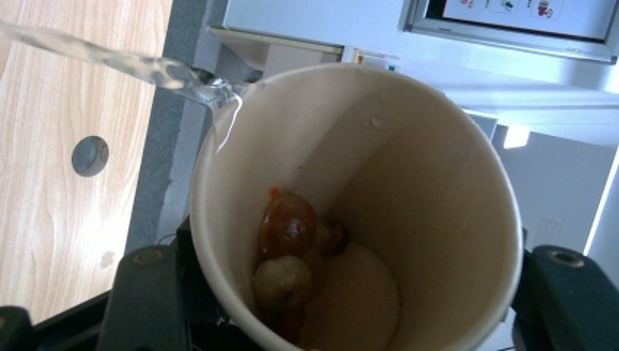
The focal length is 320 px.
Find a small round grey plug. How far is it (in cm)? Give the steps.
Position in the image: (89, 155)
Edge pixels: (90, 136), (90, 176)
Span in the image = 176 − 136 = 40 px
Actual span ≈ 4.8 cm
Distance from the camera = focal length × actual span / span in the image = 320 × 4.8 / 40 = 38.4 cm
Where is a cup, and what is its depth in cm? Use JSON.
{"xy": [409, 163], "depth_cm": 11.5}
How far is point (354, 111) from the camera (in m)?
0.115
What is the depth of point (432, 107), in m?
0.095
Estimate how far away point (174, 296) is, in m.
0.058
